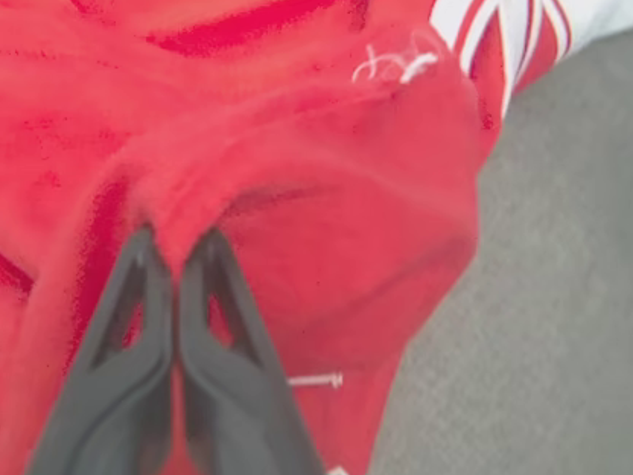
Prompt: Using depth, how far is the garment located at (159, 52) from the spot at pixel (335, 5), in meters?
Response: I get 0.072 meters.

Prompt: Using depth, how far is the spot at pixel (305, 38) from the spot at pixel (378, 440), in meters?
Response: I get 0.129 meters.

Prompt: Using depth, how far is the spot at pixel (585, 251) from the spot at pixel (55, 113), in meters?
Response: I get 0.176 meters.

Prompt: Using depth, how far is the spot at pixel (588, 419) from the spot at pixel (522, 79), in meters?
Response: I get 0.111 meters.

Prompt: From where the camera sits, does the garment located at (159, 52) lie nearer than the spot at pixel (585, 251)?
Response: yes

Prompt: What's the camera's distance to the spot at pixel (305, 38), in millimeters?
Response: I'd estimate 248 millimeters.

